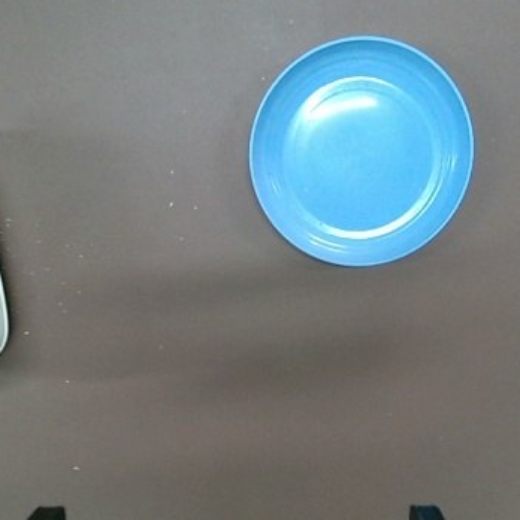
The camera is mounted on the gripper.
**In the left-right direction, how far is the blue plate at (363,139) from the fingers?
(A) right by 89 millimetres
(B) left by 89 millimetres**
A

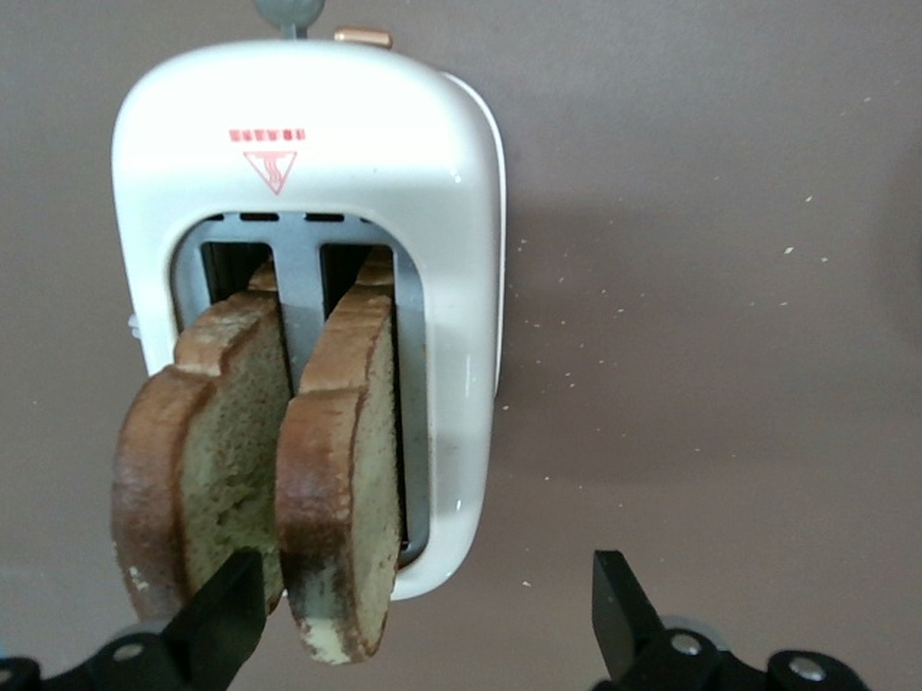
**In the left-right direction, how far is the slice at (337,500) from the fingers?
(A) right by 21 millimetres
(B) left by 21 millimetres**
B

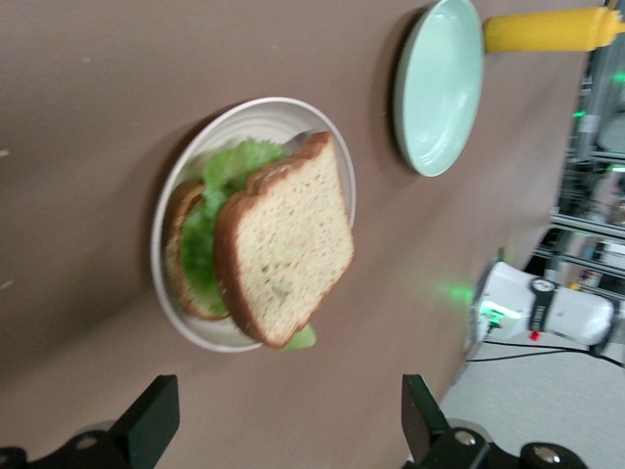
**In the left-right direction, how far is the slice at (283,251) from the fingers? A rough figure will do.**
Left by 10 millimetres

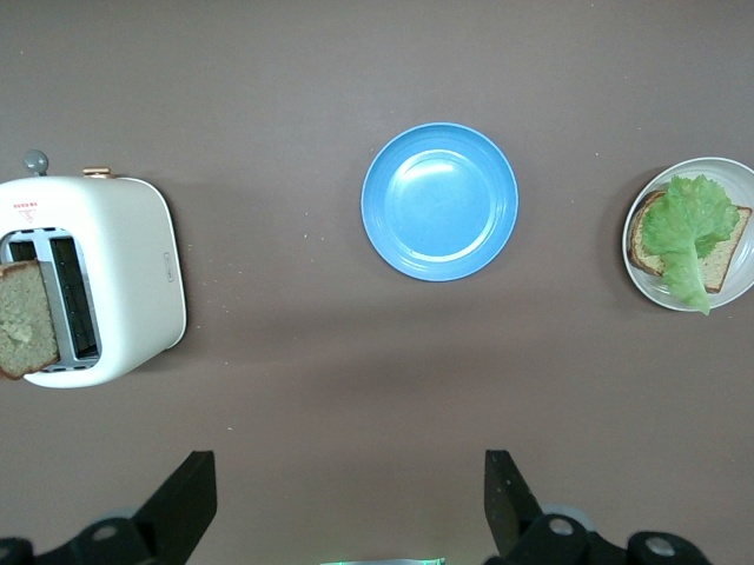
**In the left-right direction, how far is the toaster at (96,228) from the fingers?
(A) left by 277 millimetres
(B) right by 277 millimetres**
A

